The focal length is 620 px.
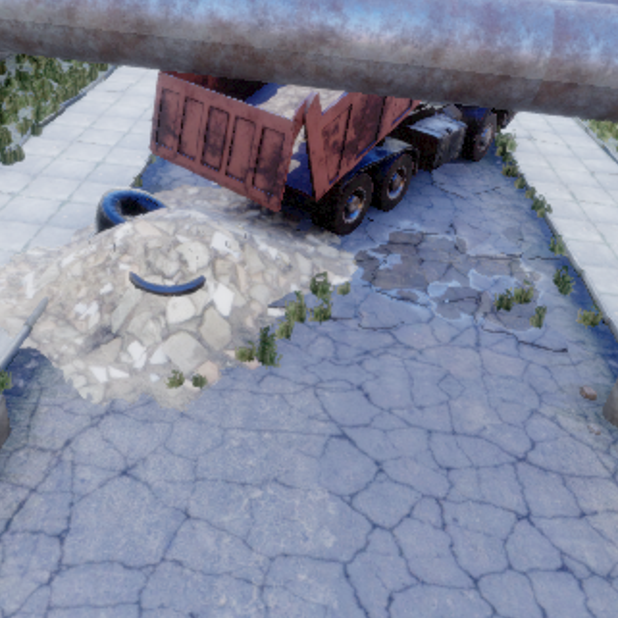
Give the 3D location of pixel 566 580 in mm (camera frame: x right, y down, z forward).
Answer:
(2603, 2723, 6651)

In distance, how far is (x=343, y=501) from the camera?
7.06 metres

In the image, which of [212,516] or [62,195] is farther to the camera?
[62,195]

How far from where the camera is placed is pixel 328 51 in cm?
303

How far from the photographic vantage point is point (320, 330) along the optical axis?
949 cm

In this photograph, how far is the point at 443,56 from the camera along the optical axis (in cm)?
303

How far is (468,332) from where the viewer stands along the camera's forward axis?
32.5 feet

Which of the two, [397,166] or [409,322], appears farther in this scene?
[397,166]

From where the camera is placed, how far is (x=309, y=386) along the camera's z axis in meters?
8.48

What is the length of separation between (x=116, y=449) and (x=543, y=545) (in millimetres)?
4833

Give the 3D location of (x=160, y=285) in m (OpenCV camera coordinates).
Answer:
(-2.14, -0.36, 8.73)

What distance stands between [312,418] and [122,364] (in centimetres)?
265

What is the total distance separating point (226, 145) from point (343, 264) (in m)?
3.00

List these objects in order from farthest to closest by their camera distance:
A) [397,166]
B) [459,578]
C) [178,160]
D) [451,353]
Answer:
[397,166] > [178,160] > [451,353] > [459,578]

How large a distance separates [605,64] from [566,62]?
187 millimetres

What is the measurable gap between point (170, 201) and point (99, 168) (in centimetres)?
229

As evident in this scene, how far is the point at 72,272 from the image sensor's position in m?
9.17

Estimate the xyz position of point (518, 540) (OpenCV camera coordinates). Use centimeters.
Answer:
(223, 244, 696)

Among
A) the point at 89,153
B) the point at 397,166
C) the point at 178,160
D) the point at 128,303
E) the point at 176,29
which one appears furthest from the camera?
the point at 89,153

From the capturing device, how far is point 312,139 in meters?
9.16

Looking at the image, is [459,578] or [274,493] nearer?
[459,578]

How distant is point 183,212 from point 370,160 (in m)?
3.63

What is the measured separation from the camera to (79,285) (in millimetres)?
9038
